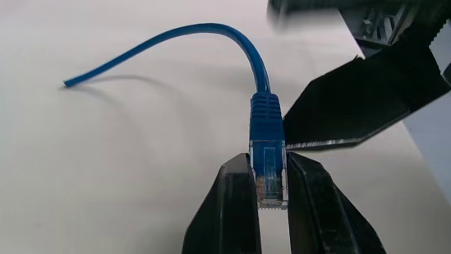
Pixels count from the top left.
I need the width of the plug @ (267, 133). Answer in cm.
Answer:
About 1.1 centimetres.
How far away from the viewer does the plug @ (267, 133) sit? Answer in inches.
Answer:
Approximately 4.1 inches.
